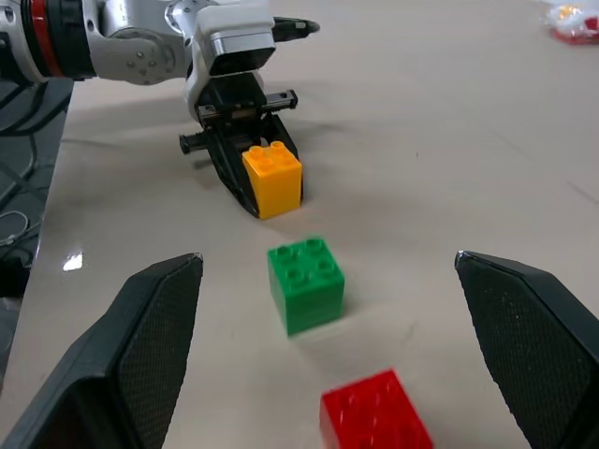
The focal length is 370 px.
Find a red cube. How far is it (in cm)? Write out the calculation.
Position in the image: (375, 416)
Edges: (320, 409), (415, 409)
Apparent size = 415 - 320 = 95 px
Real size ≈ 3.5 cm
Depth = focal length · real size / apparent size = 370 · 3.5 / 95 = 13.6 cm
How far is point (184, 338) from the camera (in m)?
0.09
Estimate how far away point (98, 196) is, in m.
0.29
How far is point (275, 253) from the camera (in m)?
0.20
